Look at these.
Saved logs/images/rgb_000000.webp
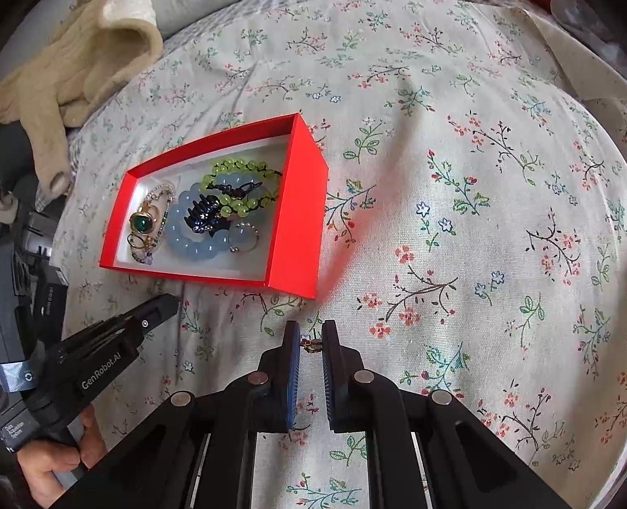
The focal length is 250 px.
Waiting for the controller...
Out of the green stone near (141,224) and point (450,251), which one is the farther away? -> The green stone near (141,224).
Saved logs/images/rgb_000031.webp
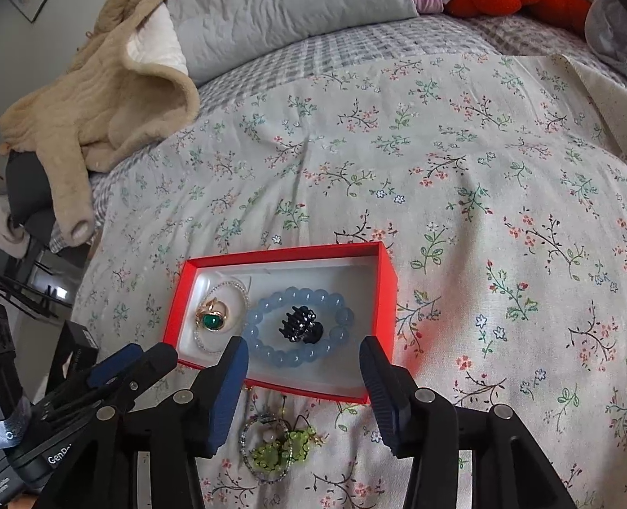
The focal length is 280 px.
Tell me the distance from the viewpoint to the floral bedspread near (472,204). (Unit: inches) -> 8.1 inches.
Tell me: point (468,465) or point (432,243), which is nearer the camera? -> Point (468,465).
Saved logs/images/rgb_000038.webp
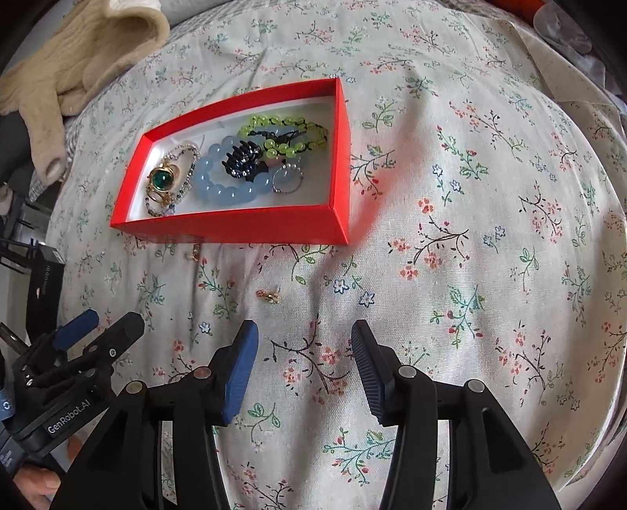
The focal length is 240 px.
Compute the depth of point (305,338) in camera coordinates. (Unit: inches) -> 5.8 inches.
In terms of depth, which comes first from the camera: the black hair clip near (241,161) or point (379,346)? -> Point (379,346).
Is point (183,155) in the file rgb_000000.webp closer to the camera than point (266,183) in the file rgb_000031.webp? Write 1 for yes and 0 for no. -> 1
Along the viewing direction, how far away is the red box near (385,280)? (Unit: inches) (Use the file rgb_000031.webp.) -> 6.4 inches.
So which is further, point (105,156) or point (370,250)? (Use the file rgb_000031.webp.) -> Point (105,156).
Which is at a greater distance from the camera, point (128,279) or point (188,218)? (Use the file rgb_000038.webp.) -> Point (128,279).
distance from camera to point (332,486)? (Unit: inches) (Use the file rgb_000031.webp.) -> 5.7 inches.
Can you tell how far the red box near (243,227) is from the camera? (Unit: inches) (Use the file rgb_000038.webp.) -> 5.3 inches.
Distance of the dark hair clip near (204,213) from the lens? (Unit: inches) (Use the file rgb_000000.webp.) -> 5.2 inches.
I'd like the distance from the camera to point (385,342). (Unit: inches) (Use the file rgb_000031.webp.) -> 6.3 inches.
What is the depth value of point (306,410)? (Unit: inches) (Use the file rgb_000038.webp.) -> 5.2 inches.
